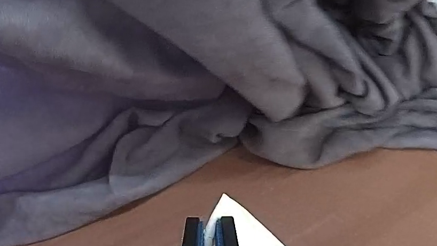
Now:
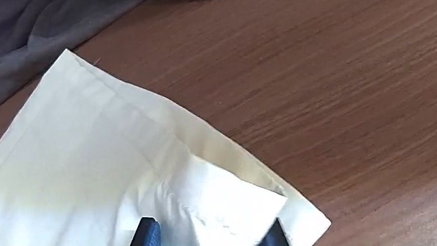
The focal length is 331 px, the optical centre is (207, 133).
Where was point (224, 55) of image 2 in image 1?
[323, 238]
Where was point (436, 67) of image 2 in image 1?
out of view
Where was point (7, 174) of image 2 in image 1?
out of view
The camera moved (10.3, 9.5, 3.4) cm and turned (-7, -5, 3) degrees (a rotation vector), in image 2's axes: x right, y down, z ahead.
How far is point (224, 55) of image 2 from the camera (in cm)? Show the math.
Match in image 1: (323, 238)
Lens distortion: too large to triangulate
Depth by eye ≈ 20.0 cm
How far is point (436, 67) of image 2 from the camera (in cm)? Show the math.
Match in image 1: out of view, so can't triangulate
Depth by eye ≈ 14.1 cm
